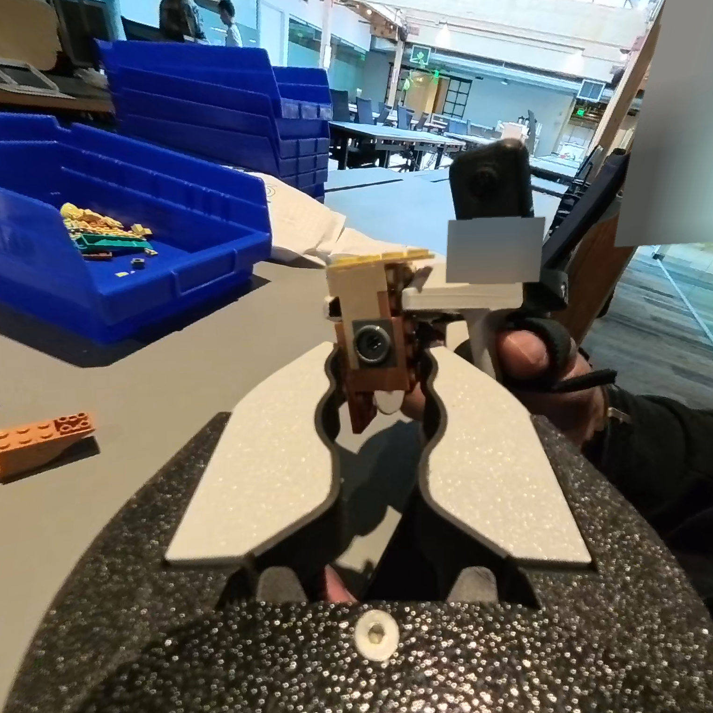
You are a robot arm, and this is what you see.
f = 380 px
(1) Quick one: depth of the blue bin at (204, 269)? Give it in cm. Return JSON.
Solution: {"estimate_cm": 34.8}
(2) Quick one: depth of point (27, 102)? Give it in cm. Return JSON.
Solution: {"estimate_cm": 147.4}
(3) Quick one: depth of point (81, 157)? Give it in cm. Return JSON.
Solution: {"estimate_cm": 47.9}
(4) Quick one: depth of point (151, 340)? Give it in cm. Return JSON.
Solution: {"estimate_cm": 32.0}
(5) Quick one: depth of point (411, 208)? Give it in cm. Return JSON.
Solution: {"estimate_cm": 105.4}
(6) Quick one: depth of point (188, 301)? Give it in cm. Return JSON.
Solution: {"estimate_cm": 35.7}
